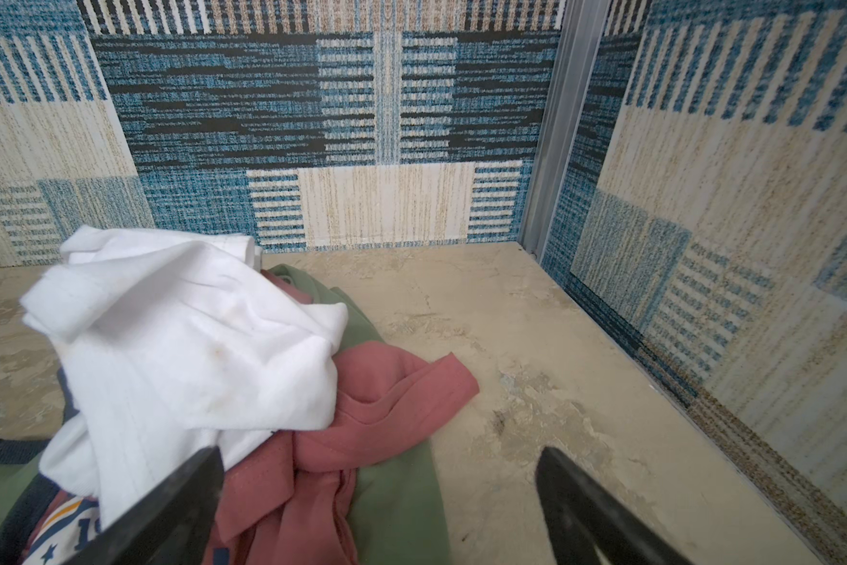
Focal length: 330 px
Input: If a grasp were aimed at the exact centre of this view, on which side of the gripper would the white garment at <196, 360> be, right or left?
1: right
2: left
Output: 2
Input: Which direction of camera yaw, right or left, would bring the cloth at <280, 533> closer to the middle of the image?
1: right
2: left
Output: 2
